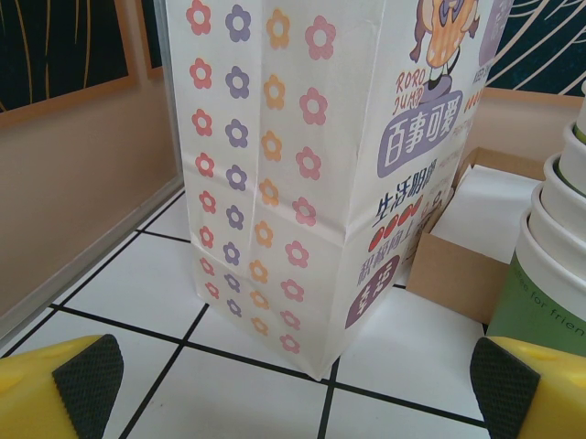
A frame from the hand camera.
For a narrow frame that holds only half the photo, right or left, which half should go in so the paper cup at column 542, row 304 is included? Answer: Right.
To centre the paper cup at column 542, row 304 by extending the frame, which side should I extend, left or right? Answer: Right.
